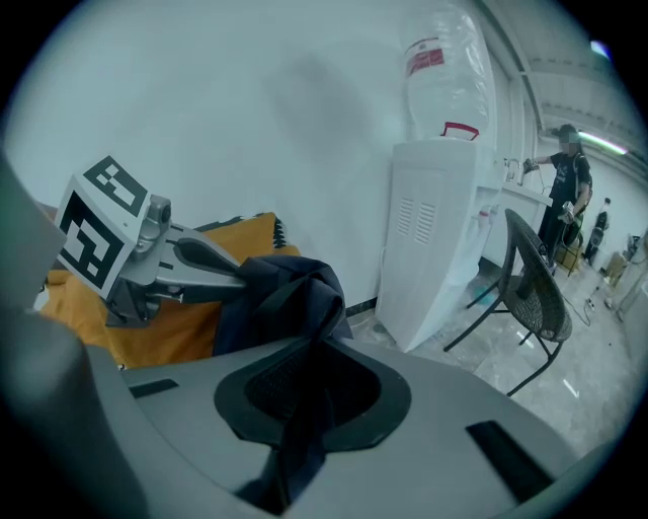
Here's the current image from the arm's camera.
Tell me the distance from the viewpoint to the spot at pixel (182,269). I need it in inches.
4.4 in
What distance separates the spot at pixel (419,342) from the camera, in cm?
62.5 cm
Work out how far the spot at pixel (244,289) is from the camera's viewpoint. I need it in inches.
6.1 in
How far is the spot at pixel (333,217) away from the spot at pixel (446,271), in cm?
39.2 cm
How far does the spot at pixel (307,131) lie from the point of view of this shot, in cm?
36.0 cm
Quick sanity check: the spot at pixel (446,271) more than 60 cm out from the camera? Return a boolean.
false
